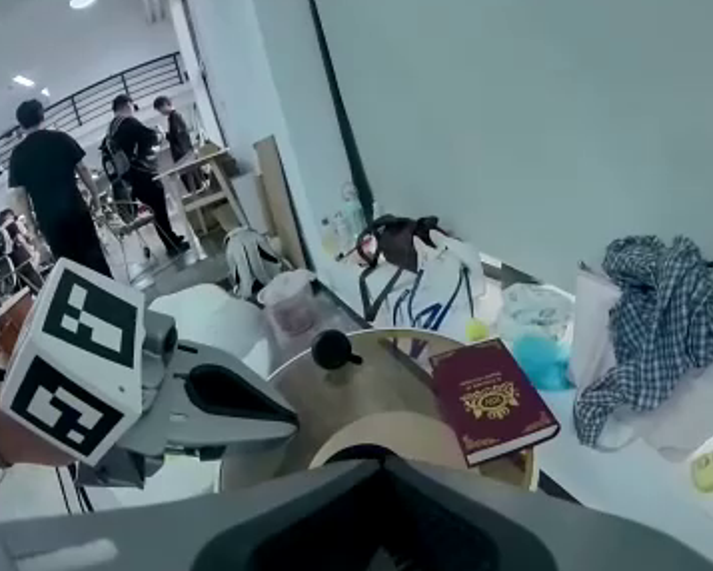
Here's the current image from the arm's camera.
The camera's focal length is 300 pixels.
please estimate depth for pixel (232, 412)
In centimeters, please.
20.2 centimeters

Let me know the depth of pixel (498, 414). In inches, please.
16.9 inches

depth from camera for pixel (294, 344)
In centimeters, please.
156.4 centimeters

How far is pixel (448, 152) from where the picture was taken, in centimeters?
81.6 centimeters

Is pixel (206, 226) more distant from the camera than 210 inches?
nope

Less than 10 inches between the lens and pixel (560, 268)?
nope

